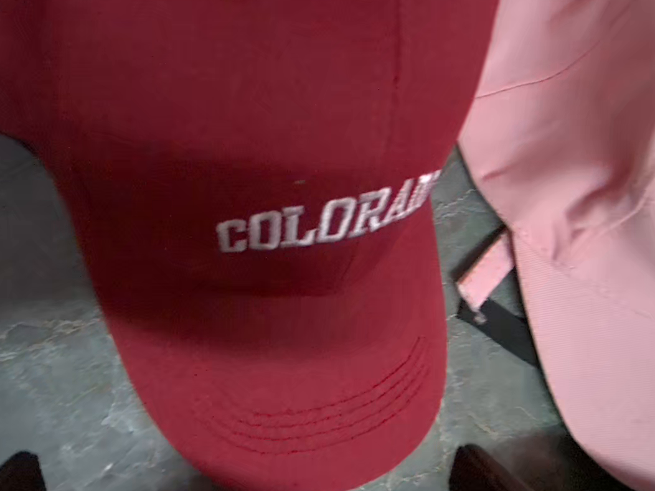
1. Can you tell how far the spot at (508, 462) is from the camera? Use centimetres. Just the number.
23.7
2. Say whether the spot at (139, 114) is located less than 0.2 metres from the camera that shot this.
yes
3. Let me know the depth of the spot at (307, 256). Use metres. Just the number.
0.132
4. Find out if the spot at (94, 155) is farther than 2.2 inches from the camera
yes
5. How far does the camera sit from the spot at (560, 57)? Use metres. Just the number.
0.226
